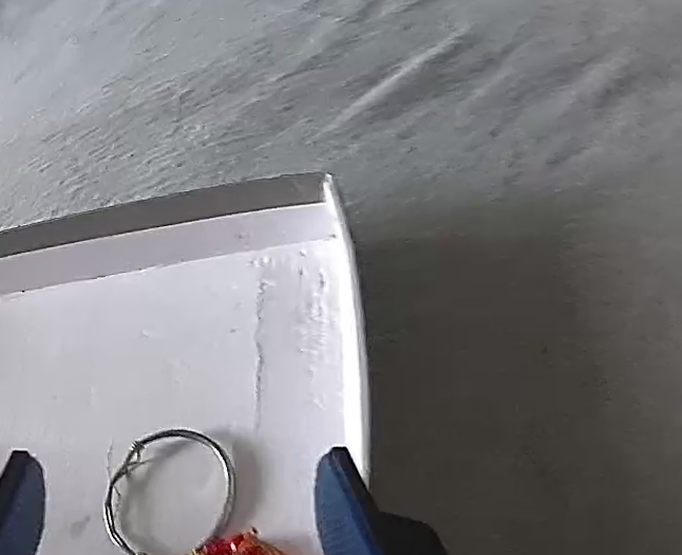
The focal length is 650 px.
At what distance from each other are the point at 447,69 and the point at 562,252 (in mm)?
158

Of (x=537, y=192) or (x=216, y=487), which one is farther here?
(x=537, y=192)

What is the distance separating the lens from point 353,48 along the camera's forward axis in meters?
0.403

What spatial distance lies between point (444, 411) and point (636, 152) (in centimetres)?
17.3

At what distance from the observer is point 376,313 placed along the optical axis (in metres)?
0.256

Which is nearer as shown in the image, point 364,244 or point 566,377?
point 566,377

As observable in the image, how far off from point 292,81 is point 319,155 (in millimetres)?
79

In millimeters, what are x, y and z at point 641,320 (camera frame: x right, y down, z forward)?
(117, 15, 232)

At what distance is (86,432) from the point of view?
23.1 cm

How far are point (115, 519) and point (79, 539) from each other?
0.050 ft

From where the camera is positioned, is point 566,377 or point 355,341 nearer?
point 355,341

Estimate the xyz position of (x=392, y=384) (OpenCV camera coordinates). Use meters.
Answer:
(0.019, 0.038, 0.232)

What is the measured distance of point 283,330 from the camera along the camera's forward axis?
0.823 ft

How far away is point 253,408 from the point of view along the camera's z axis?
0.228 meters

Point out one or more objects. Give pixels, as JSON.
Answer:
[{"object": "silver ring bangle", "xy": [170, 498]}, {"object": "shallow white tray", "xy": [349, 344]}]

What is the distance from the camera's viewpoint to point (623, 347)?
0.226 metres

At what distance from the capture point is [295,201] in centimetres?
26.5

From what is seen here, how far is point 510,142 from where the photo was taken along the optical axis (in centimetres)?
31.8
